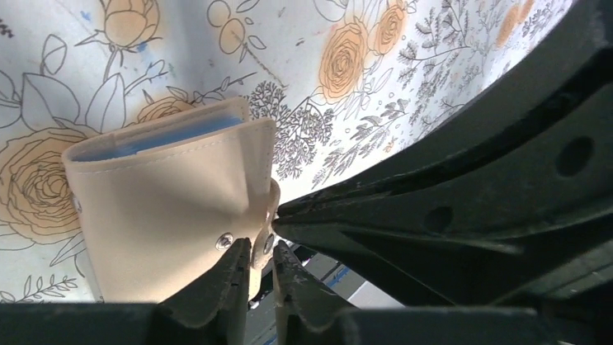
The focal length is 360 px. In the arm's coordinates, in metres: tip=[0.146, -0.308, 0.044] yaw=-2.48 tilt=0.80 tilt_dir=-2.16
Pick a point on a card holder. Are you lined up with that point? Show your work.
Card holder: pixel (169, 177)
Where the gripper would land if it went straight down: (238, 230)
Gap right in the picture ≈ -0.027 m
Gap up in the picture ≈ 0.040 m
Picture right, in the arm's axes = (cos(yaw), sin(yaw)) = (cos(-2.48), sin(-2.48)) = (-0.789, -0.614)
Picture up, in the arm's axes = (-sin(yaw), cos(yaw)) = (0.614, -0.789)
Move = gap right × picture right + gap up × picture up = -0.027 × (-0.789, -0.614) + 0.040 × (0.614, -0.789) = (0.046, -0.015) m
Target = tip + move = (0.146, -0.308) + (0.046, -0.015) = (0.192, -0.323) m
Distance to move = √(0.046² + (-0.015)²) = 0.048 m
Lined up (within 0.02 m)? 0.048 ≥ 0.02, so no
